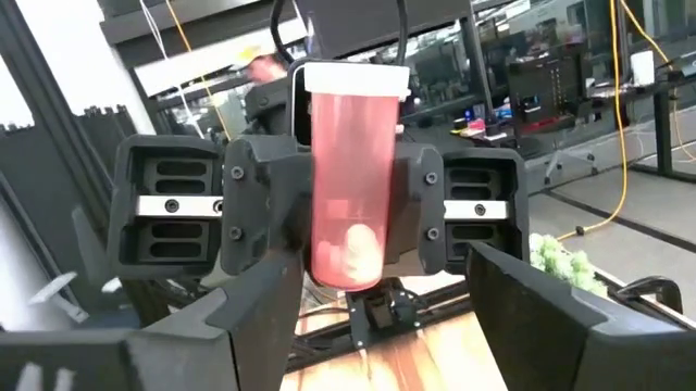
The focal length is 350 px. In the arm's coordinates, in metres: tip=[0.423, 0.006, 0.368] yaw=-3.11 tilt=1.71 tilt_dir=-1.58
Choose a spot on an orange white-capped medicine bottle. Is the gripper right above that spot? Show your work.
Orange white-capped medicine bottle: pixel (348, 175)
Going straight down, the gripper lands at: (389, 254)
Offset right in the image ≈ -0.005 m
Offset up in the image ≈ -0.004 m
Image right, in the arm's axes = (cos(yaw), sin(yaw)) = (cos(-3.11), sin(-3.11)) = (-1.000, -0.032)
Image up, in the arm's axes = (-sin(yaw), cos(yaw)) = (0.032, -1.000)
Move = offset right × image right + offset up × image up = -0.005 × (-1.000, -0.032) + (-0.004) × (0.032, -1.000) = (0.005, 0.004) m
New position = tip + move = (0.423, 0.006) + (0.005, 0.004) = (0.428, 0.010) m
Length of the move = √(0.005² + 0.004²) = 0.006 m
Lined up (within 0.02 m)? 0.006 < 0.02, so yes
